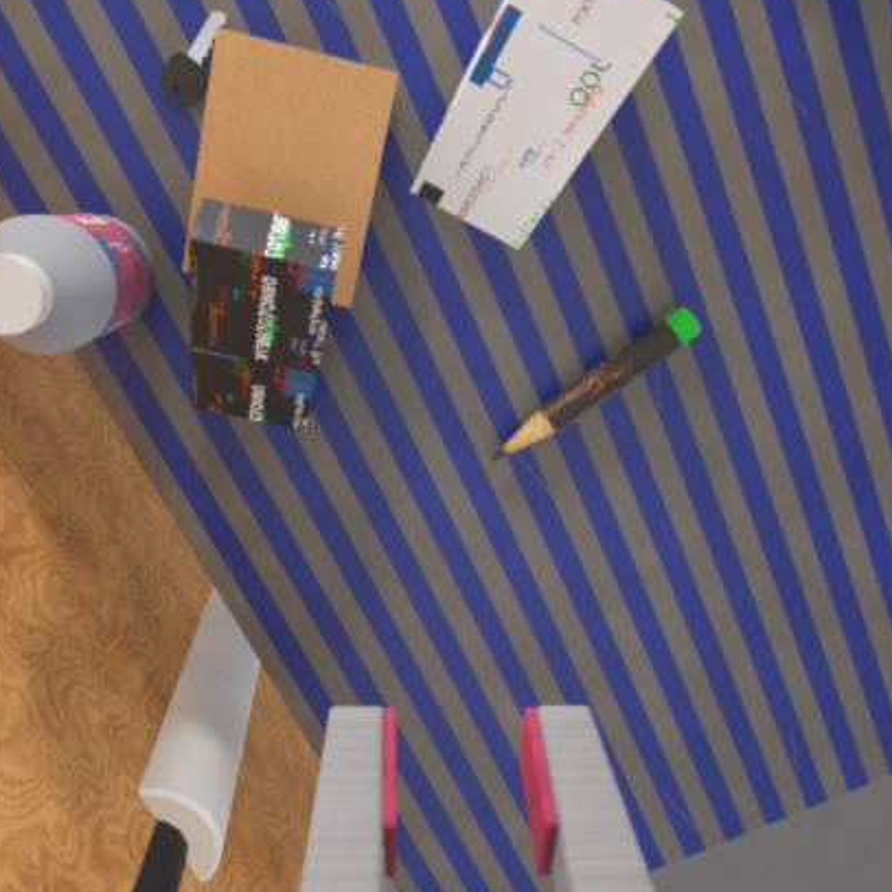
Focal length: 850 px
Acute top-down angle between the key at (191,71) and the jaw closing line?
54 degrees
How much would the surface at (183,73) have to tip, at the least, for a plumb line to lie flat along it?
90 degrees
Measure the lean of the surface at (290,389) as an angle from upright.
49 degrees
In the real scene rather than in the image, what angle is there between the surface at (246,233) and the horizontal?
49 degrees
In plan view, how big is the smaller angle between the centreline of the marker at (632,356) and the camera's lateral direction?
35 degrees
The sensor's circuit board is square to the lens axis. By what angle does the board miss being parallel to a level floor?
16 degrees
